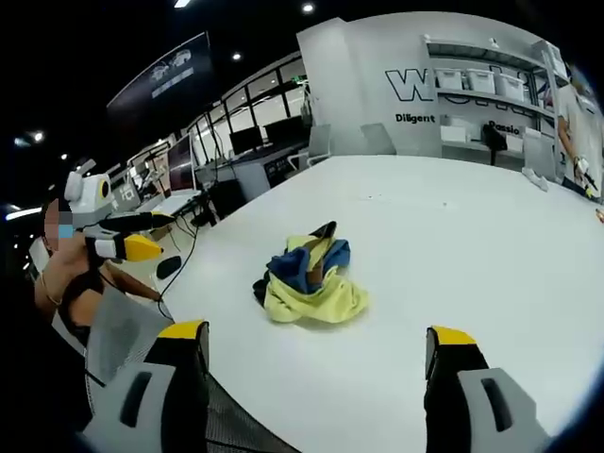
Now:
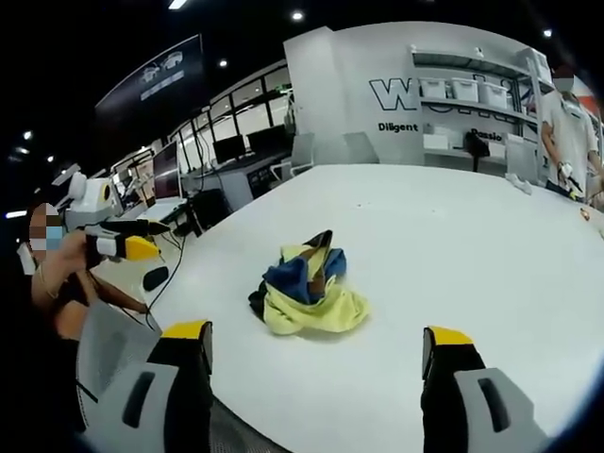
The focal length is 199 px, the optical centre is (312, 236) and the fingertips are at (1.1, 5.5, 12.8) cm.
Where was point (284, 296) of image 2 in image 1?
[284, 285]
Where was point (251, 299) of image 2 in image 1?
[255, 287]
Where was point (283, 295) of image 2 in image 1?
[284, 284]
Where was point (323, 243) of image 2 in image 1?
[327, 234]
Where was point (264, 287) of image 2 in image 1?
[268, 276]
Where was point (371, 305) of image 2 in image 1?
[370, 297]
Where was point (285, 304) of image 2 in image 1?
[285, 293]
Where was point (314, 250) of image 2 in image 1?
[318, 241]
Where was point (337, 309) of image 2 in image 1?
[334, 300]
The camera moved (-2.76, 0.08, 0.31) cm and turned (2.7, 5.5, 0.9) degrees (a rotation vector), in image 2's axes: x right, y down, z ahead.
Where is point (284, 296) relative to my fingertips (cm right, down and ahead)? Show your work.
Match in image 1: (284, 285)
Lens distortion: small
Corrected for the turn = (284, 285) rotated by (-2.7, -5.5, -0.9) degrees = (265, 297)
Disparity in x = 265 - 284 = -19 px
Pixels from centre = 265 - 312 = -47 px
Depth = (focal length * move right - pixels from centre * move ahead) / disparity = (199 * (-2.76) - (-47) * 0.31) / (-19) = (-549.24 - (-14.57)) / (-19) = -534.67 / (-19) = 28.1 cm
Right of the camera: about -4.1 cm
Down from the camera: about 8.9 cm
Offset = (right, down, depth) - fingertips = (-4.1, 8.9, 28.1) - (1.1, 5.5, 12.8) = (-5.2, 3.4, 15.3) cm
Between the fingers? no
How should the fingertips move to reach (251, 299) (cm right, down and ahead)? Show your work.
Match in image 1: (255, 287)
Lens distortion: small
Corrected for the turn = (255, 287) rotated by (-2.7, -5.5, -0.9) degrees = (234, 300)
Disparity in x = 234 - 251 = -17 px
Pixels from centre = 234 - 312 = -78 px
Depth = (focal length * move right - pixels from centre * move ahead) / disparity = (199 * (-2.76) - (-78) * 0.31) / (-17) = (-549.24 - (-24.18)) / (-17) = -525.06 / (-17) = 30.9 cm
Right of the camera: about -10.2 cm
Down from the camera: about 10.6 cm
Offset = (right, down, depth) - fingertips = (-10.2, 10.6, 30.9) - (1.1, 5.5, 12.8) = (-11.3, 5.1, 18.1) cm
Between the fingers? no
